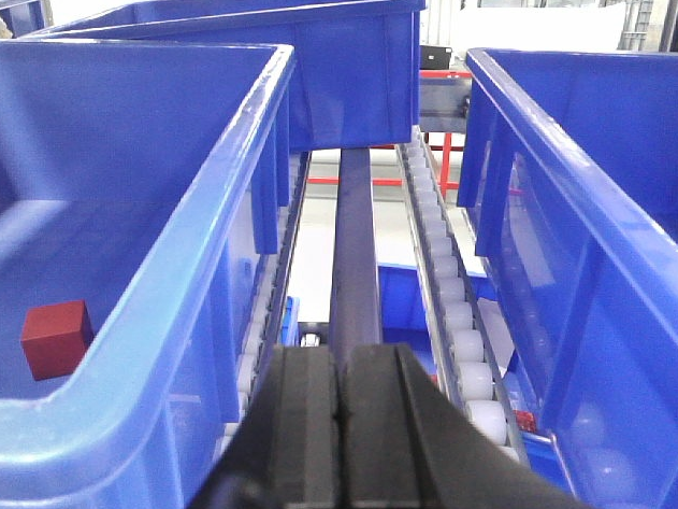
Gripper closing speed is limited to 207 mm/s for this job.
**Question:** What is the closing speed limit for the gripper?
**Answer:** 207 mm/s

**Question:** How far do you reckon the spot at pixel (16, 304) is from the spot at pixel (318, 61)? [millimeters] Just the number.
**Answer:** 390

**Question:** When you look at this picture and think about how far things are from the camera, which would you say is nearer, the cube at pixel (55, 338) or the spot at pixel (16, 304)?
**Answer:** cube at pixel (55, 338)

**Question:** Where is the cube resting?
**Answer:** It is inside the blue bin on the left.

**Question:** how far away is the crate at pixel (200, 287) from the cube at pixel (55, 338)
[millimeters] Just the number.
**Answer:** 214

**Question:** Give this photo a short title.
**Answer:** Gripper between blue bins

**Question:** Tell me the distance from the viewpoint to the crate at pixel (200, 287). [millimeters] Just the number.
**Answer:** 183

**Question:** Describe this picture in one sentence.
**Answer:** A dark gripper points forward between blue bins, with rows of pale rollers running along metal rails and a red block in the bin on the left.

